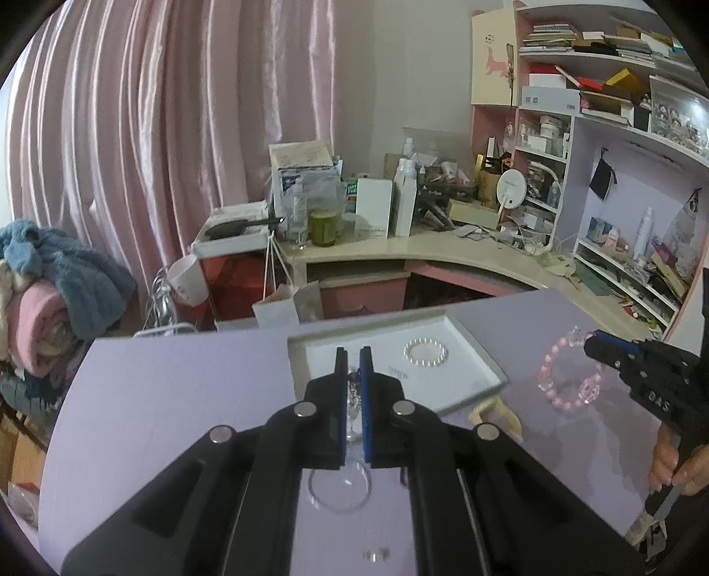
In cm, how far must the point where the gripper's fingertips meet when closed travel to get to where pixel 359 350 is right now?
30.7

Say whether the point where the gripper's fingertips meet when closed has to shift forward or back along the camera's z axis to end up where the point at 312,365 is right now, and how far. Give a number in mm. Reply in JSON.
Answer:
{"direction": "forward", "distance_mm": 273}

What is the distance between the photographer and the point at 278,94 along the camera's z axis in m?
0.783

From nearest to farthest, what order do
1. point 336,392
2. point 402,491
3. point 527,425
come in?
point 336,392 < point 402,491 < point 527,425

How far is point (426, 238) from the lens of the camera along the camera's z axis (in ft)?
2.984

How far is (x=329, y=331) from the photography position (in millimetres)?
436

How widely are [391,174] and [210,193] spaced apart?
2.410 ft

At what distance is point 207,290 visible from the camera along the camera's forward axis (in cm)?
64.0

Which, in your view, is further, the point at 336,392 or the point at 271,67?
the point at 271,67

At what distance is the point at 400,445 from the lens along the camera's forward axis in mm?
68

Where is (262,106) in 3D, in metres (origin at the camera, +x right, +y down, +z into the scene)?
(-0.338, -0.682, 0.807)

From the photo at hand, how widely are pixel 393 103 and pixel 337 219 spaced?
24.60 inches

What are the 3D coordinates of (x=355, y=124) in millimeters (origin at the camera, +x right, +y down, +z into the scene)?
(6, -655, 942)

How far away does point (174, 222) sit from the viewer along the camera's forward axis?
33.70 inches

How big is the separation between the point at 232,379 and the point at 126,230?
889 millimetres

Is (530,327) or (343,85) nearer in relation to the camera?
(530,327)

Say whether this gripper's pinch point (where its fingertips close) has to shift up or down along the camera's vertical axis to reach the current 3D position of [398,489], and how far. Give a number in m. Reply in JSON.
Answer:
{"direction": "down", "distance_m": 0.190}

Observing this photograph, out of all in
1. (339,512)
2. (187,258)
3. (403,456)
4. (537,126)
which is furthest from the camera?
(537,126)

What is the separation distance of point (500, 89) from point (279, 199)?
3.413 ft

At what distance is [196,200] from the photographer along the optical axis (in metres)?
0.871

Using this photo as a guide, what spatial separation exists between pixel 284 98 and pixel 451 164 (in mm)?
750

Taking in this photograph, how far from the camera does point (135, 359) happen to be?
36.7cm

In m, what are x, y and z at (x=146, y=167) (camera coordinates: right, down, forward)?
(-0.720, -0.424, 0.671)

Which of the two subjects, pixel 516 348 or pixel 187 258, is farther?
pixel 187 258

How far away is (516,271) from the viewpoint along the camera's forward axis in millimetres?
735

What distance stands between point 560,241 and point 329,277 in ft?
2.899

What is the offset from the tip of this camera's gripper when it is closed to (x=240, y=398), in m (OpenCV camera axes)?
(-0.160, 0.120, 0.209)
